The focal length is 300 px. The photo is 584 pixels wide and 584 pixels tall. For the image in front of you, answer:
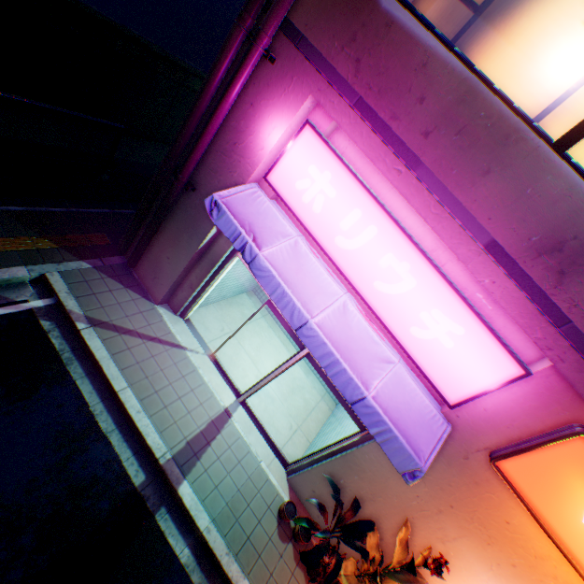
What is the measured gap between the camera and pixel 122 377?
18.2 feet

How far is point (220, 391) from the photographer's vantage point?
22.1 ft

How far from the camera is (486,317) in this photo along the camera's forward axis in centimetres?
428

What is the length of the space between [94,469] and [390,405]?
15.3 ft

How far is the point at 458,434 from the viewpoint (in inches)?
179

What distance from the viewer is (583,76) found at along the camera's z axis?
11.2 feet

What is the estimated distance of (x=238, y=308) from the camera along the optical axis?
8.82m

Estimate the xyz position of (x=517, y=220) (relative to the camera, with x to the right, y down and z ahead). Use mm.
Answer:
(2593, -819, 3462)

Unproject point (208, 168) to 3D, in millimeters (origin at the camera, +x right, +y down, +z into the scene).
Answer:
(-1520, -2257, 5449)

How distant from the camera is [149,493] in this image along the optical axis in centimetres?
492

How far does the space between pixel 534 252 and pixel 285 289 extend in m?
3.09

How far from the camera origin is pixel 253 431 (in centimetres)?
668

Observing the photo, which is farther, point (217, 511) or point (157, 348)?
point (157, 348)

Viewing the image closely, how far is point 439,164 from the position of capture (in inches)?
146

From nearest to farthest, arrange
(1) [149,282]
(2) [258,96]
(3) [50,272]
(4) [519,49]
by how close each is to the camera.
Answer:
(4) [519,49] → (2) [258,96] → (3) [50,272] → (1) [149,282]

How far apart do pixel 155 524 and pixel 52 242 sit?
572 cm

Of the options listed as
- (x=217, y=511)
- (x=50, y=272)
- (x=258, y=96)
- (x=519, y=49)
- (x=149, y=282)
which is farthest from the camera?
(x=149, y=282)

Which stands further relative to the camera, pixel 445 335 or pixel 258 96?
pixel 258 96

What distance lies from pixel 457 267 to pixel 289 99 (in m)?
3.50

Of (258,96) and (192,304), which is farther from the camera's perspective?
(192,304)

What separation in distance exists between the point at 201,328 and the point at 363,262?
4.65 metres

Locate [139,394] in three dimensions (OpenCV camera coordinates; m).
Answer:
(-2.84, 1.91, 5.55)

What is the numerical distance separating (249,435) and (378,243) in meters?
4.94
